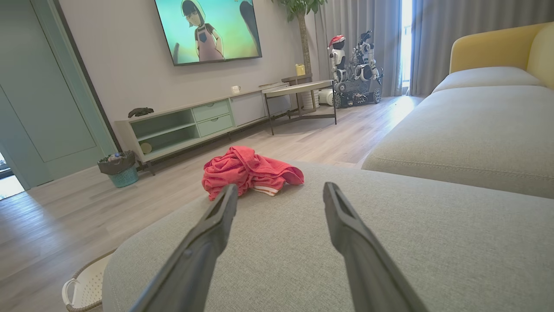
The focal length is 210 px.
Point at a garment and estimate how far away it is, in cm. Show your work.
Location: (258, 172)
Edge pixels: (204, 174), (296, 167)
Size in the image = √((296 − 204)² + (174 − 167)²) = 92 px
Actual size ≈ 18.2 cm
Distance from the camera = focal length × actual size / size in the image = 210 × 18.2 / 92 = 41.5 cm
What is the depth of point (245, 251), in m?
0.293
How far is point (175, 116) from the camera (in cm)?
205.5
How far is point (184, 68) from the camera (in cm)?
221.4
